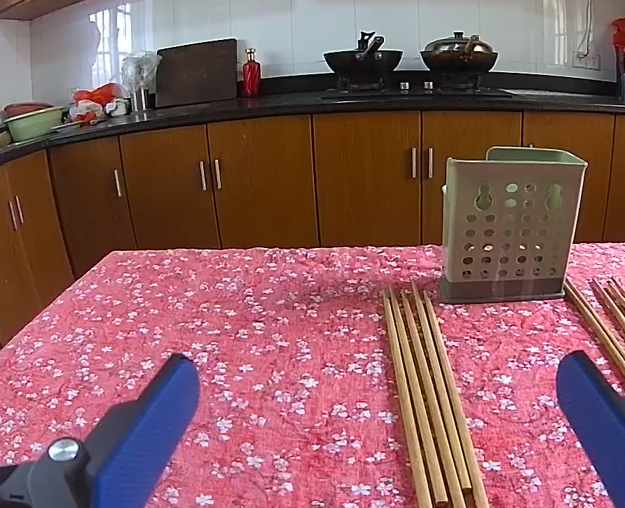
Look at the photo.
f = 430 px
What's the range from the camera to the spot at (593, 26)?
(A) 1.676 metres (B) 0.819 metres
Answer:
(A) 1.676 metres
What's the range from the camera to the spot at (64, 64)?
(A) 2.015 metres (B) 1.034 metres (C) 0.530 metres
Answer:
(A) 2.015 metres
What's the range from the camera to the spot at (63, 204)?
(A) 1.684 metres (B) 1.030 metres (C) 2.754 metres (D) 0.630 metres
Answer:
(A) 1.684 metres
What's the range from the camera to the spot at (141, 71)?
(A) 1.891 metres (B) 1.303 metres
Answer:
(A) 1.891 metres
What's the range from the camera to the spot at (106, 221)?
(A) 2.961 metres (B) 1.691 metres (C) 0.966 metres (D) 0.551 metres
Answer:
(B) 1.691 metres
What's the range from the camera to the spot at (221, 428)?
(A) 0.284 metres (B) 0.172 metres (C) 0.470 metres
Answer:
(A) 0.284 metres
